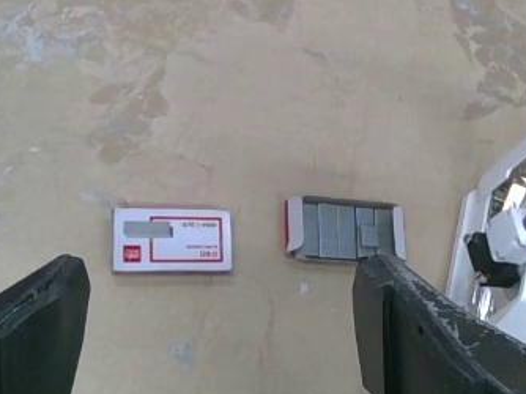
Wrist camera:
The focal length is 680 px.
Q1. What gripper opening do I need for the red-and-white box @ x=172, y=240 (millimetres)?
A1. 37

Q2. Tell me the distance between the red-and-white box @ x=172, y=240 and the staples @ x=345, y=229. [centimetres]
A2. 11.4

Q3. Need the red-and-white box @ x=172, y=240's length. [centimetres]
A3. 6.9

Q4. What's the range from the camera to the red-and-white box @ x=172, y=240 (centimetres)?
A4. 39.2

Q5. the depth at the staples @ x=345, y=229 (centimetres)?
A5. 43.6

